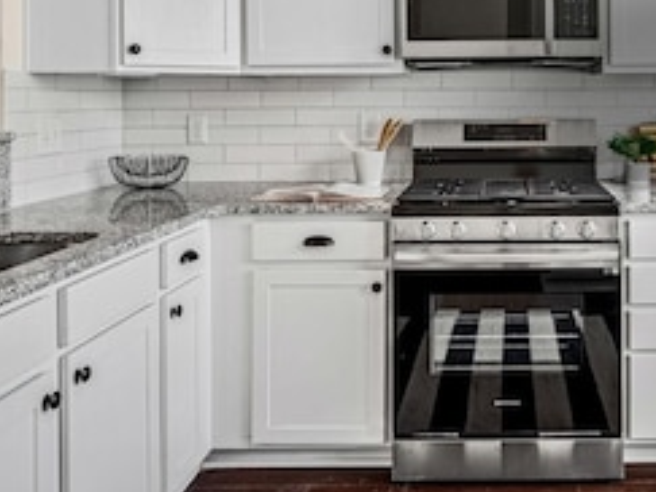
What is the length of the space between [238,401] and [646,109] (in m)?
1.93

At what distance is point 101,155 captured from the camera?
4.01 m

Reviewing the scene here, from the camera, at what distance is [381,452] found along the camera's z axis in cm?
347

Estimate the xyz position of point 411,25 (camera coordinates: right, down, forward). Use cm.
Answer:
(31, -82, 359)

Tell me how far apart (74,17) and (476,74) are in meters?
1.53

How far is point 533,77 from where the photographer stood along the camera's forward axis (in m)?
3.89

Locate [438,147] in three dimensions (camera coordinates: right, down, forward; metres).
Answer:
(0.45, -0.40, 3.94)

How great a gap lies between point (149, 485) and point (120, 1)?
60.4 inches

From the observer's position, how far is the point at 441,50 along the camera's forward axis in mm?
3583

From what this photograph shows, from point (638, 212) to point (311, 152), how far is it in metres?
1.47

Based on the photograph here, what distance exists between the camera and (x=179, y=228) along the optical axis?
308 centimetres

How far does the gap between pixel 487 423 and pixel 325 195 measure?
957mm

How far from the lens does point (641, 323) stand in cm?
320

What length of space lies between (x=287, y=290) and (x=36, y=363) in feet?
4.19

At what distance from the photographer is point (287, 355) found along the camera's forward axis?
11.2 ft

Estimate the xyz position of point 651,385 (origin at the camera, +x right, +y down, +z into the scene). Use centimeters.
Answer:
(109, 47, 323)

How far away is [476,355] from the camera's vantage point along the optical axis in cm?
326

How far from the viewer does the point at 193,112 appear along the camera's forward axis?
4.15 m
